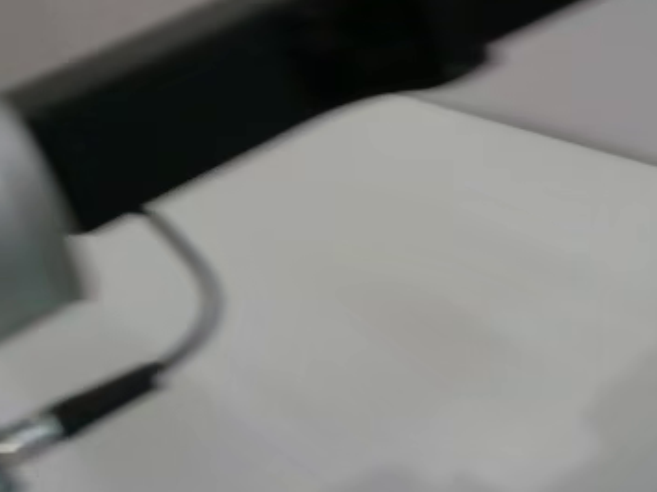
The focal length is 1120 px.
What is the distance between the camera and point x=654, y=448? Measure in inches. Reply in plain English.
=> Point x=654, y=448 is at a depth of 14.8 in.
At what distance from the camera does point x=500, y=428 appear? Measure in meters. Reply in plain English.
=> From where the picture was taken, point x=500, y=428 is about 0.405 m away.
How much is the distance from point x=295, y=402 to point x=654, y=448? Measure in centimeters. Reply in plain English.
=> The 3D distance between point x=295, y=402 and point x=654, y=448 comes to 14.4 cm.
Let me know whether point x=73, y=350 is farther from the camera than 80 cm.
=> No
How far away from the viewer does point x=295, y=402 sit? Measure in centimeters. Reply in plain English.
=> Along the camera's viewing axis, point x=295, y=402 is 45.1 cm out.
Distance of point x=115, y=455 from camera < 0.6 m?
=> Yes
